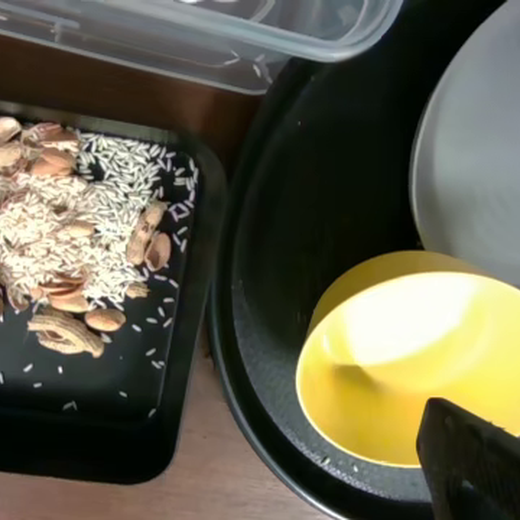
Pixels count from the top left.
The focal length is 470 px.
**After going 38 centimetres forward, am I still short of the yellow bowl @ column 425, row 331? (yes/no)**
No.

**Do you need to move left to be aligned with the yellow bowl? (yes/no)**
No.

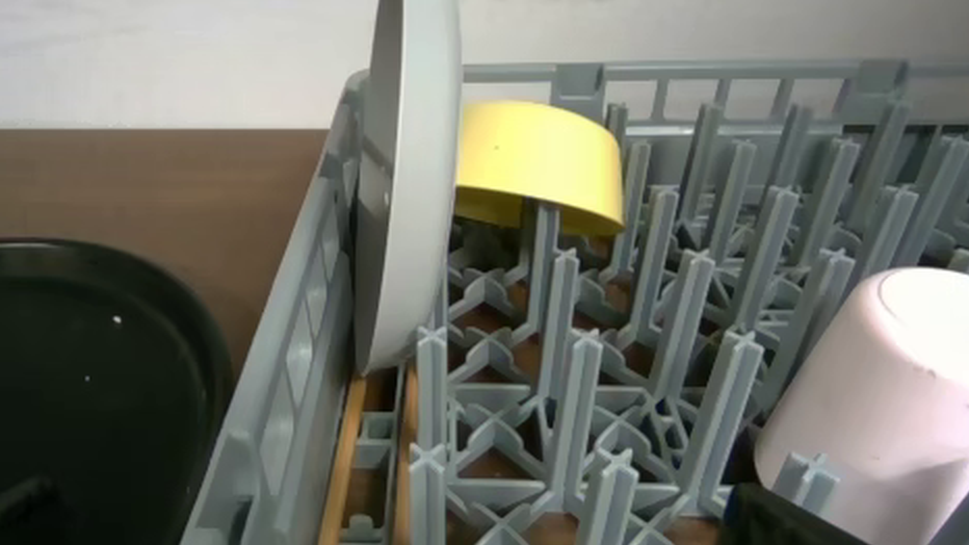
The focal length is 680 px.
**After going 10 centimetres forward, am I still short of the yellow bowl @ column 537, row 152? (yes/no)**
Yes.

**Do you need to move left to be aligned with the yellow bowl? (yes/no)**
No.

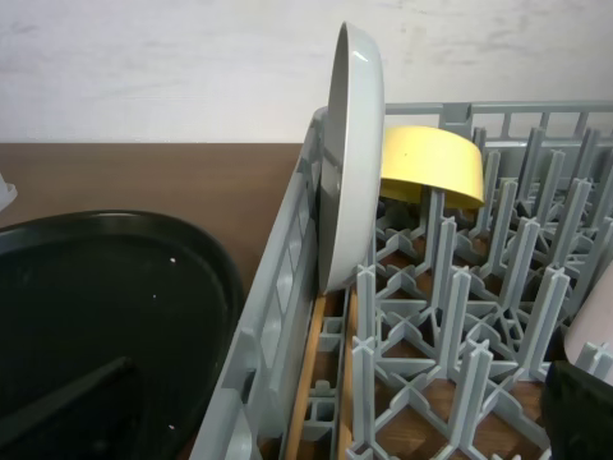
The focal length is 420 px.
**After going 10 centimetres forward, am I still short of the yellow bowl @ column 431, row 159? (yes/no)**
Yes.

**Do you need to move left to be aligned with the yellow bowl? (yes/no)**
No.

